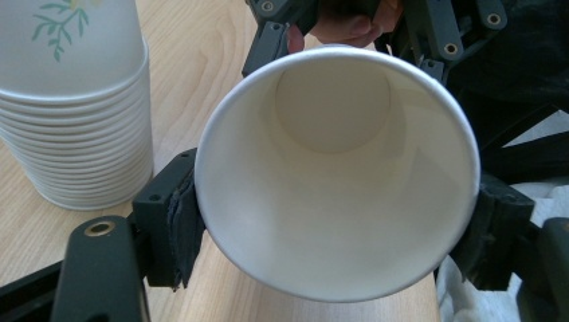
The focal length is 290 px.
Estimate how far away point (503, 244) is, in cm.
7.1
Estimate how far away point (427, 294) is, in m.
0.222
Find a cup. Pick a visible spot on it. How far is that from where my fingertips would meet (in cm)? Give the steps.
Where the fingertips would meet: pixel (310, 166), depth ≈ 11.2 cm
Cup: pixel (338, 167), depth ≈ 13.6 cm
Ahead = object depth − fingertip depth = 13.6 − 11.2 = 2.4 cm
Right of the fingertips ≈ 1.6 cm
Down from the fingertips ≈ 0.1 cm
Distance = √(ahead² + right² + down²) = √(2.4² + 1.6² + 0.1²) = 2.9 cm
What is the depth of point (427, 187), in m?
0.088
